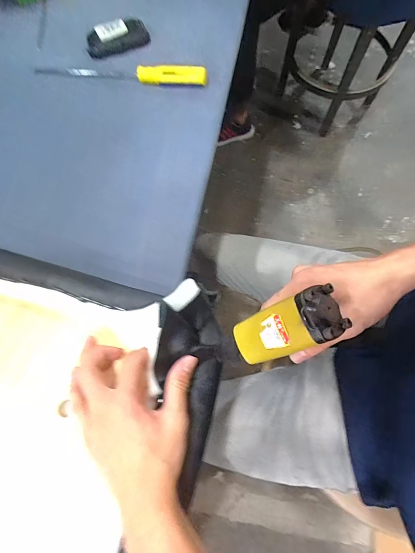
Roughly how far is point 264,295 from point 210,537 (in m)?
0.884

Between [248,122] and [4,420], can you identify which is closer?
[4,420]

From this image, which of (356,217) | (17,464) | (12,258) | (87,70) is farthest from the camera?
(356,217)

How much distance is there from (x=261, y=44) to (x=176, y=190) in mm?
1200

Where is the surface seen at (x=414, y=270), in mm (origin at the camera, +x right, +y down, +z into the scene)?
(190, -6, 274)

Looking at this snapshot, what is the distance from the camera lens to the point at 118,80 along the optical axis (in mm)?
524

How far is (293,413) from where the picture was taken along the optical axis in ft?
1.455

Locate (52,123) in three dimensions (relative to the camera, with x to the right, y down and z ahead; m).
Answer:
(-0.268, -0.267, 0.518)

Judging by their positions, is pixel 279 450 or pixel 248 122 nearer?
pixel 279 450

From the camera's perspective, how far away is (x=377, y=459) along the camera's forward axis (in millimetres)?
347

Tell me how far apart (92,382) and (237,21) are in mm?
679

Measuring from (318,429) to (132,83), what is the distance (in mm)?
630

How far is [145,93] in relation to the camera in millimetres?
508

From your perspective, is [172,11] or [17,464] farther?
[172,11]

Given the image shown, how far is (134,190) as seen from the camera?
1.557 ft

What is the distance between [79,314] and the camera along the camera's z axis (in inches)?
14.70

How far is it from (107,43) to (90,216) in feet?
1.074

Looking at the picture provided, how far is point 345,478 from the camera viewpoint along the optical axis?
1.341 ft

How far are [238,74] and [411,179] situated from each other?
3.036ft

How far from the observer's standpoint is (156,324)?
0.324m

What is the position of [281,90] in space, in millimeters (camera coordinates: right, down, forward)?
(351, -879, 1408)

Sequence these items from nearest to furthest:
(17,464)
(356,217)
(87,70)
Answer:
(17,464)
(87,70)
(356,217)

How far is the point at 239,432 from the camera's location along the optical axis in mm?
461
